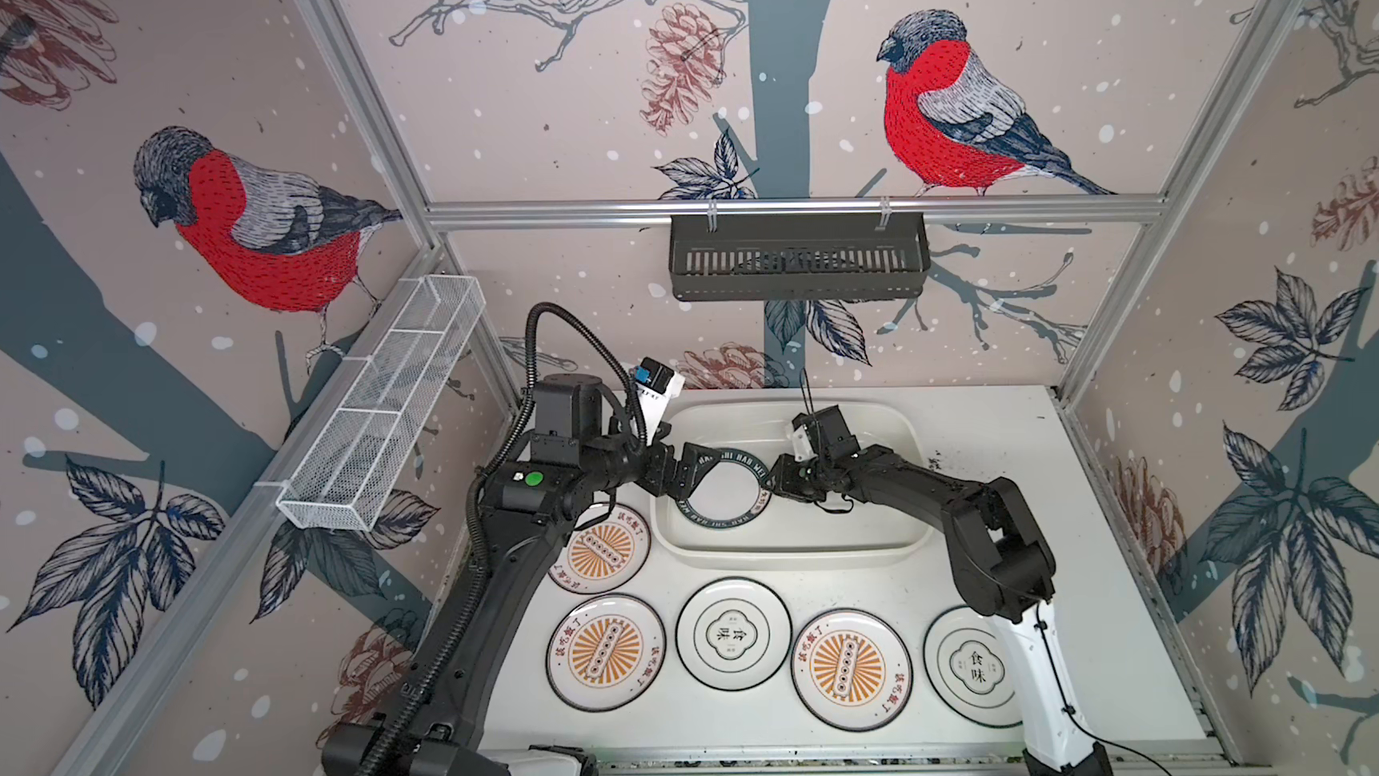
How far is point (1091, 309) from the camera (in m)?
1.118
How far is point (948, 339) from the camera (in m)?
1.184
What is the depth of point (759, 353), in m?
1.205
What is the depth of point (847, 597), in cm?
94.2
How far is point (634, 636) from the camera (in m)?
0.902
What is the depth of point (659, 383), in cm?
64.0
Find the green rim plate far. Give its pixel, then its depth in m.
(726, 496), 1.047 m
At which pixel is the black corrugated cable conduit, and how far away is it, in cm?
(634, 399), 62.4 cm
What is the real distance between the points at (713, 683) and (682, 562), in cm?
20.4
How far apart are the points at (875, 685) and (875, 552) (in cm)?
19.2
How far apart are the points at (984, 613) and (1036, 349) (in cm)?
75.9
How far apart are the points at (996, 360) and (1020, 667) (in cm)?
74.8
